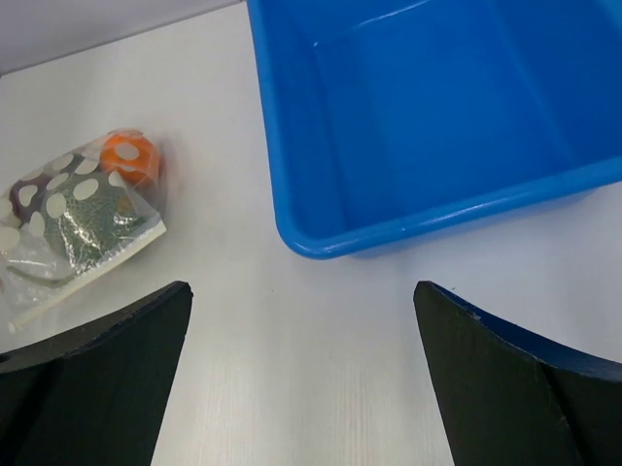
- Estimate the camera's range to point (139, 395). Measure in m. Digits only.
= 0.104
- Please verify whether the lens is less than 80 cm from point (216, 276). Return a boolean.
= true
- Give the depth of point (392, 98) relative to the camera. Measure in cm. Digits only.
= 47.2
